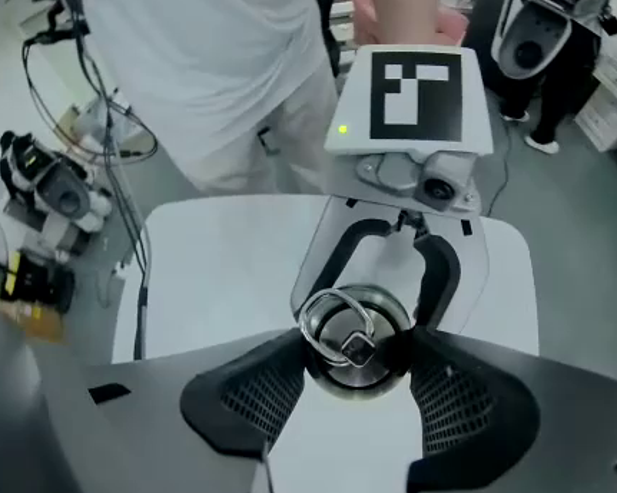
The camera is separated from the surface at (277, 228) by 11 inches.
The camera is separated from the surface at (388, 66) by 3 inches.
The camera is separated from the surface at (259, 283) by 11 inches.
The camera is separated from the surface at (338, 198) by 5 inches.
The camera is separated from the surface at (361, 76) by 4 inches.
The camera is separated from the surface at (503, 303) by 7 inches.
